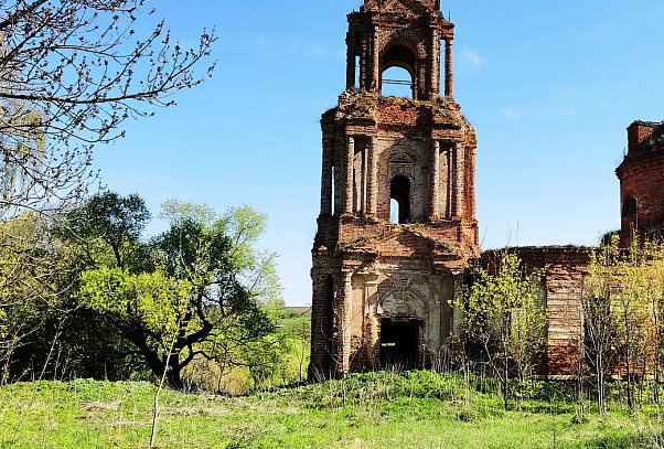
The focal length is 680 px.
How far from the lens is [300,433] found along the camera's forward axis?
13.5 m

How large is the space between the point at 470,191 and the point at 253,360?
10.5 meters

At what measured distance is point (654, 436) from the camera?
1083 cm

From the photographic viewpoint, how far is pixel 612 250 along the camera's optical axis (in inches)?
765

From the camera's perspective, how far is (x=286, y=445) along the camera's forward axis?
12213 mm

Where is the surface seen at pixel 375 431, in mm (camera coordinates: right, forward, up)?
(884, 13233, -4038)

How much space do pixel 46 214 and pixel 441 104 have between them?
19156 mm

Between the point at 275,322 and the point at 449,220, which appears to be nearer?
the point at 449,220

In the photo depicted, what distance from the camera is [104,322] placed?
27.2m

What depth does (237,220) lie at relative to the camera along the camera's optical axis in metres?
27.2

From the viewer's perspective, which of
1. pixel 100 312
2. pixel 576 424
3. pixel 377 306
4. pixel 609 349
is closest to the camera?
pixel 576 424

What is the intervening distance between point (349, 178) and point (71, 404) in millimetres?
10196

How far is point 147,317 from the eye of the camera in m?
24.2

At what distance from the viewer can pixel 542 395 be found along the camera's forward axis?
17725 millimetres

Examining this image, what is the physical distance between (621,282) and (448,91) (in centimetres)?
960

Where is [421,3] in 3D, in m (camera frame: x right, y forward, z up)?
(3.23, 23.97, 7.77)

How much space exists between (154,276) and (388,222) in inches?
328

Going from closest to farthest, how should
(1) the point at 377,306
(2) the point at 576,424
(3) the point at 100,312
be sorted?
(2) the point at 576,424 < (1) the point at 377,306 < (3) the point at 100,312

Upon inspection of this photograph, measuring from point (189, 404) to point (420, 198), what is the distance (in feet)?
32.2

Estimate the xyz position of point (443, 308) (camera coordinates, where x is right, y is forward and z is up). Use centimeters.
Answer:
(361, 2142, -268)

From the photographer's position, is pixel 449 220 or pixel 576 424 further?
pixel 449 220

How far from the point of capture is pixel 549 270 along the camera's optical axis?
19387 millimetres

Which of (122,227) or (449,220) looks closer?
(449,220)
